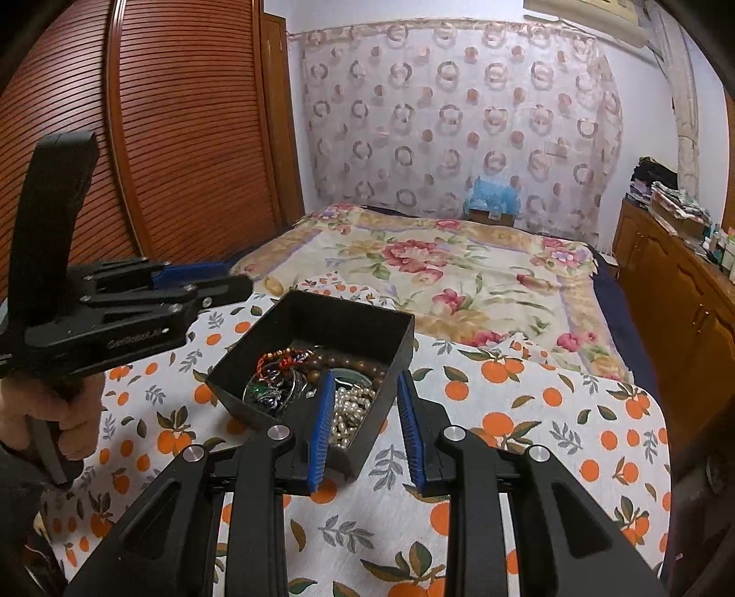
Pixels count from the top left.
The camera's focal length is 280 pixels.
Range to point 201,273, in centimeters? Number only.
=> 17.5
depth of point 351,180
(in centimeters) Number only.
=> 204.8
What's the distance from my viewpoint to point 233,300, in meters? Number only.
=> 0.162
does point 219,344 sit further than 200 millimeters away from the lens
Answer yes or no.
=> Yes
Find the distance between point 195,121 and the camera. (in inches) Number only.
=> 28.2
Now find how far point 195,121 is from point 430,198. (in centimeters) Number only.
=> 161.5
